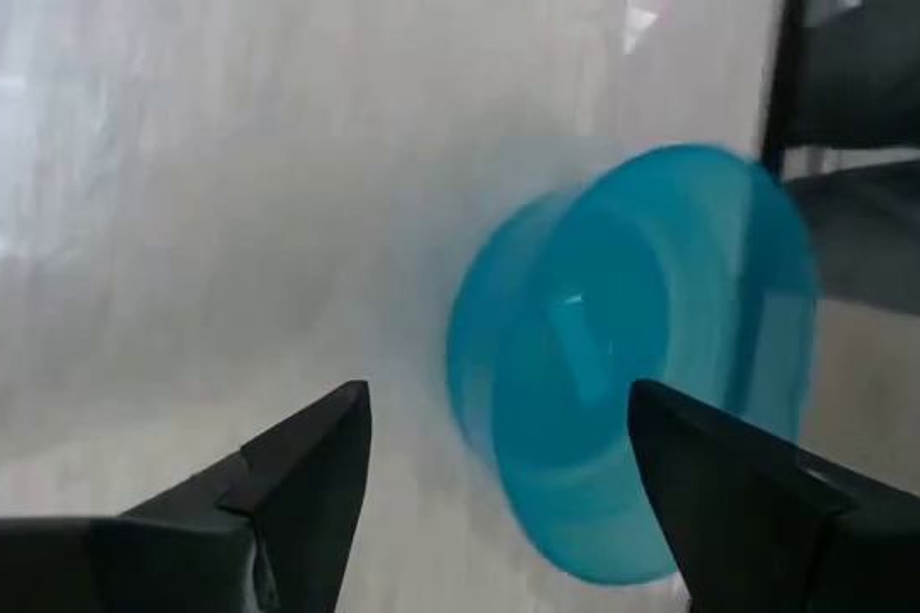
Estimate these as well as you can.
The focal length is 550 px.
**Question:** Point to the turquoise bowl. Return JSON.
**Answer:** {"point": [632, 360]}

